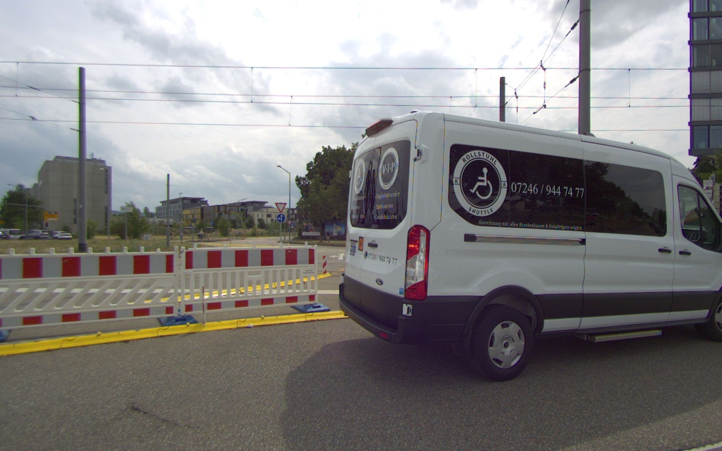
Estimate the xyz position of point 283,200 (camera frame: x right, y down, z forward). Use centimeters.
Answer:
(-546, -173, 2792)

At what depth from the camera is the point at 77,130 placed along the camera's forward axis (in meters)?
19.2

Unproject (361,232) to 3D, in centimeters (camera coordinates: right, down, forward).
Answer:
(1, 6, 371)

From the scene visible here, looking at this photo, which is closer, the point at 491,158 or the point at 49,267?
the point at 491,158

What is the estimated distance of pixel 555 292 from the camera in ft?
12.9

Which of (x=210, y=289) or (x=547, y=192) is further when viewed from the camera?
(x=210, y=289)

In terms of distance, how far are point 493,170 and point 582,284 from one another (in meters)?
1.60

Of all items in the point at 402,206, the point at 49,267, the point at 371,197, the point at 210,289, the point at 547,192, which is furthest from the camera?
the point at 210,289

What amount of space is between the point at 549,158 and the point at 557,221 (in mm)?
619

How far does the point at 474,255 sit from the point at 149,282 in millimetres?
7642

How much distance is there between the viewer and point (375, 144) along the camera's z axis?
3620 millimetres

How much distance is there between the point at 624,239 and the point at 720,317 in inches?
88.2

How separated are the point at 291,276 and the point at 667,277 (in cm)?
739

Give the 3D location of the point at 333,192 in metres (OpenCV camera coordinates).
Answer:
(-0.35, -0.39, 4.89)

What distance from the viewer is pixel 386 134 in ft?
11.2

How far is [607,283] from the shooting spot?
4.20 meters

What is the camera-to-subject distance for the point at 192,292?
7509mm

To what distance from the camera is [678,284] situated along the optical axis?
4709 millimetres

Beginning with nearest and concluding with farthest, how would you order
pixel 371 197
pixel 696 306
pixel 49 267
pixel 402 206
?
pixel 402 206, pixel 371 197, pixel 696 306, pixel 49 267

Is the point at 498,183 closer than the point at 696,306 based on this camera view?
Yes

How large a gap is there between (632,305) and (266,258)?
512cm

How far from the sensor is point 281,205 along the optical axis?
27.9 metres

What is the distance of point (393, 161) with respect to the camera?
10.9ft
